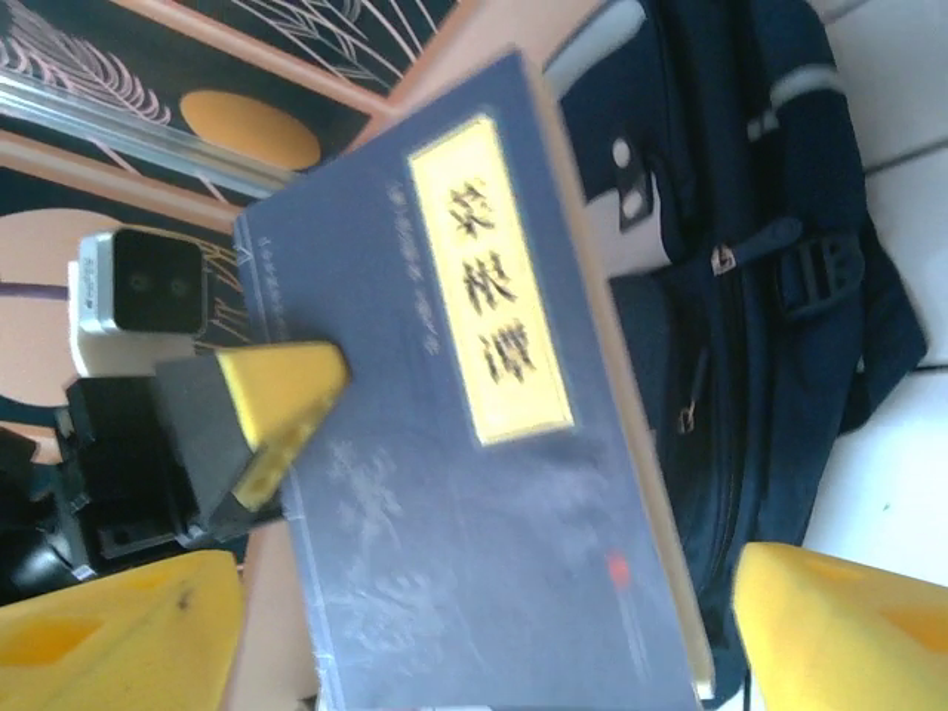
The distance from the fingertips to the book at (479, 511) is 8 centimetres.
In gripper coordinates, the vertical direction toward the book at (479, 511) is down.
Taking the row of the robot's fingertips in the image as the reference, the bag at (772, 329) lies above it.
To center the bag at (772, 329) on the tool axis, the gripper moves 13 centimetres to the right and 3 centimetres down.
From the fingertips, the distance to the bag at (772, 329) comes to 22 centimetres.
